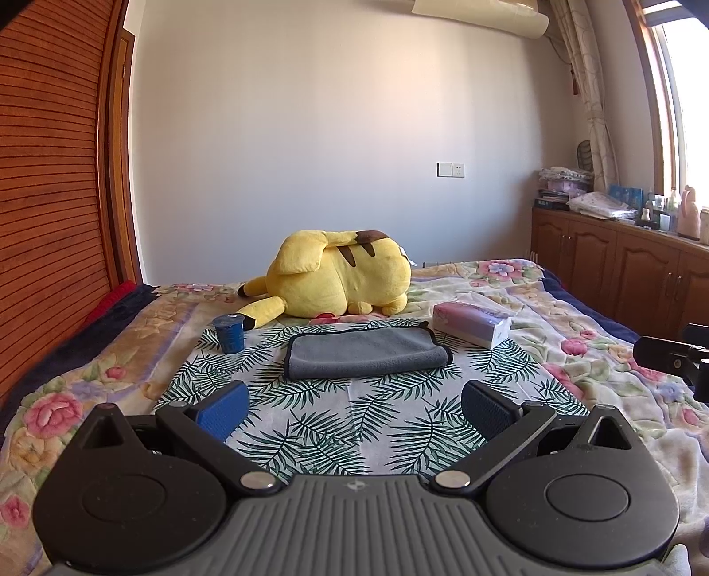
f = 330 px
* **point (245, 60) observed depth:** 1.43 m
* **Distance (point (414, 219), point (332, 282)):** 1.18 m
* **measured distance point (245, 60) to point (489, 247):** 1.89 m
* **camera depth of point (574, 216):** 1.47 m
